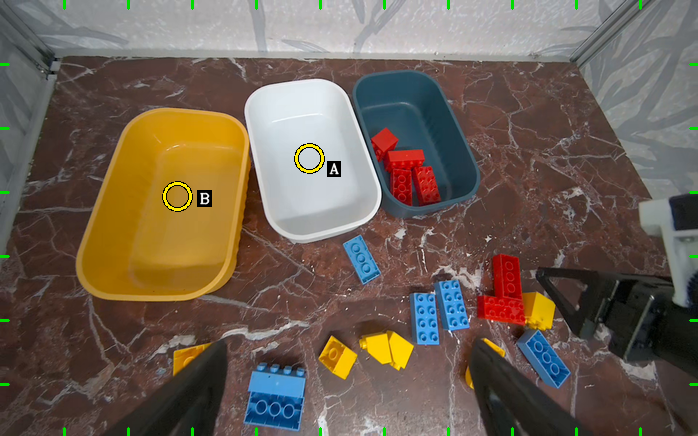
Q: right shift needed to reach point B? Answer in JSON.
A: {"estimate": false}
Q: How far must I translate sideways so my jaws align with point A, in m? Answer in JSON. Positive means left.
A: {"left_m": 0.061}
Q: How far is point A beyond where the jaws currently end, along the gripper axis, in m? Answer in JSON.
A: {"estimate_m": 0.360}
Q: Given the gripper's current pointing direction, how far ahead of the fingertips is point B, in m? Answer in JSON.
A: {"estimate_m": 0.286}
